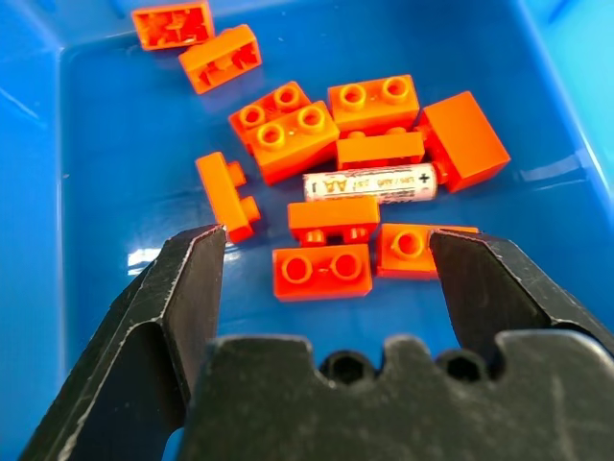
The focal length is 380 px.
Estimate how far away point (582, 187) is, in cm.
13.6
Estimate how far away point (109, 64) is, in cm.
16.9
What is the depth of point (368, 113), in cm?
13.6
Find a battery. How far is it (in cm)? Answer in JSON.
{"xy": [369, 182], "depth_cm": 13.3}
